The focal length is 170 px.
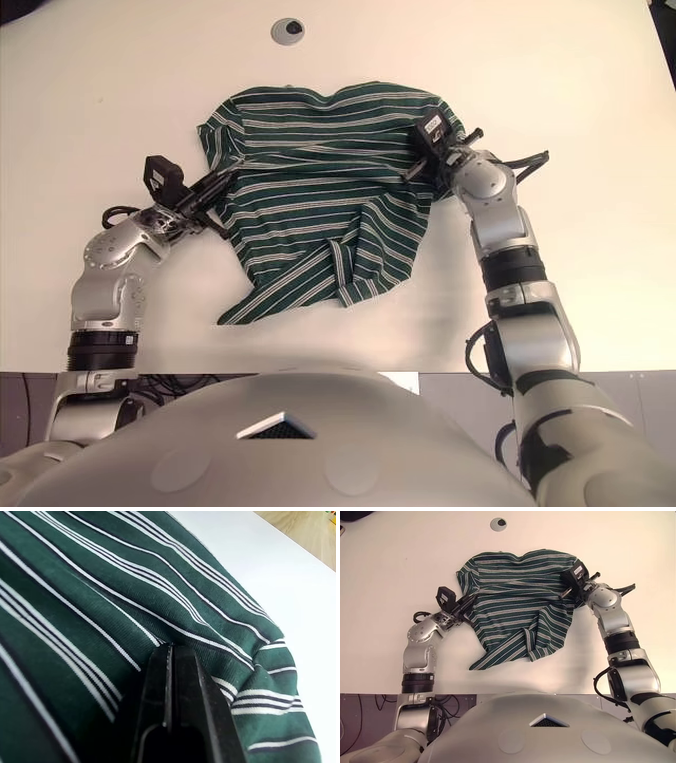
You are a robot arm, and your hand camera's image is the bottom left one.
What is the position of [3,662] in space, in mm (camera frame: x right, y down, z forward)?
(-81, 13, 84)

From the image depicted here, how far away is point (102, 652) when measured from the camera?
3.28 inches

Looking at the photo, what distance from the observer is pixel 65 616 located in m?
0.086

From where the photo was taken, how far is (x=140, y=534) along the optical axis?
0.393ft

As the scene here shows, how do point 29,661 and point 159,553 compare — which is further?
point 159,553

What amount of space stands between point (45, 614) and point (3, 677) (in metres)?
0.036

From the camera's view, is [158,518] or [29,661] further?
[158,518]

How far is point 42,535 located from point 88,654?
8.0 centimetres

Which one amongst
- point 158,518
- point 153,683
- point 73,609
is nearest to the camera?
point 153,683

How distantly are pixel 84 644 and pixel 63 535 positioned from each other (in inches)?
2.92

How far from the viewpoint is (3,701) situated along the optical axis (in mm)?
79

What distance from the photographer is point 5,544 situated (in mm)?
94

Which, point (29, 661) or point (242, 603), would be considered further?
point (242, 603)

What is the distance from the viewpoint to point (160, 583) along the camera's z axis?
0.108m

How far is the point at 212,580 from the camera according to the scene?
0.121 meters

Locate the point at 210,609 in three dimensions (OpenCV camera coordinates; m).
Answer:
(0.028, -0.018, 0.113)

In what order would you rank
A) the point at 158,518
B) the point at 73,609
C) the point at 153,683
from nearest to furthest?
the point at 153,683, the point at 73,609, the point at 158,518

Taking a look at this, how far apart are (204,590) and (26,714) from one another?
0.119 metres

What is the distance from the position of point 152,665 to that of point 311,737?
0.271 feet

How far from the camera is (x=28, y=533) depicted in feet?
0.332

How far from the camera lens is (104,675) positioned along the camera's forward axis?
80mm

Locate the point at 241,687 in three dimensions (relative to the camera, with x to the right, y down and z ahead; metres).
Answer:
(0.037, 0.025, 0.085)

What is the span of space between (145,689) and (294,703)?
8.0 cm
